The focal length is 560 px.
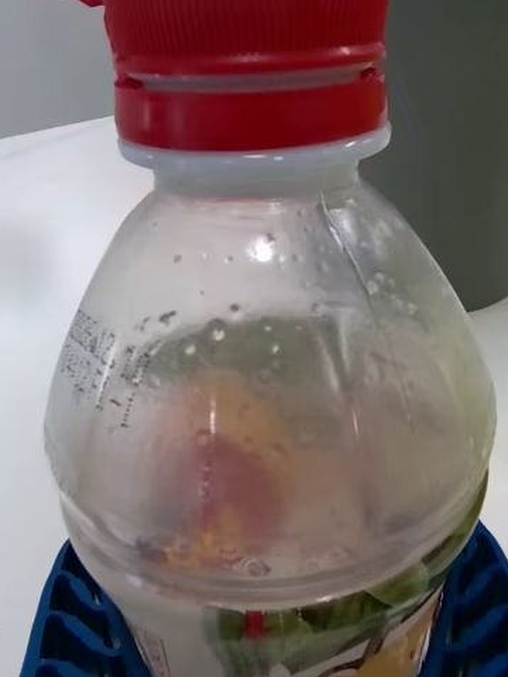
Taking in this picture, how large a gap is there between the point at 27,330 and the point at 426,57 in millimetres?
303

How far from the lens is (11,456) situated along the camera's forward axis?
0.295 metres

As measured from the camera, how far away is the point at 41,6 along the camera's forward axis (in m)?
1.089

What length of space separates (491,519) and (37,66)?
1.242 m

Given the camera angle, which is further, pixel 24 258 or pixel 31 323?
pixel 24 258

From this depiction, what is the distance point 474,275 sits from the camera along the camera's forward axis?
0.335 metres

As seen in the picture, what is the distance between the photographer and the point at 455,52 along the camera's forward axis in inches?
9.62

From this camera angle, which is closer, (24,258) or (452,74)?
(452,74)

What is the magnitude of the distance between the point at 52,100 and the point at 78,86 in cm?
6.5

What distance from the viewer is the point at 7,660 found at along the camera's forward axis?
20.9 centimetres

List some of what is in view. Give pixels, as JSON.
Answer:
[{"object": "red cap", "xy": [243, 3]}]

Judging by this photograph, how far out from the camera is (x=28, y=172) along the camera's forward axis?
66.3 cm

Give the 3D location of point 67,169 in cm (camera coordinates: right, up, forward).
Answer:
(-22.4, 20.2, 66.7)

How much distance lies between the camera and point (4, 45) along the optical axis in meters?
1.095

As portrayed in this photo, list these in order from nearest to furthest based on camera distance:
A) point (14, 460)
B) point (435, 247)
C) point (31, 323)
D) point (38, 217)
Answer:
1. point (14, 460)
2. point (435, 247)
3. point (31, 323)
4. point (38, 217)

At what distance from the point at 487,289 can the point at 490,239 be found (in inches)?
1.61

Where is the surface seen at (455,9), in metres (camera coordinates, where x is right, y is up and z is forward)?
(0.087, 0.143, 0.232)

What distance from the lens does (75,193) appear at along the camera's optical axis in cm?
59.9
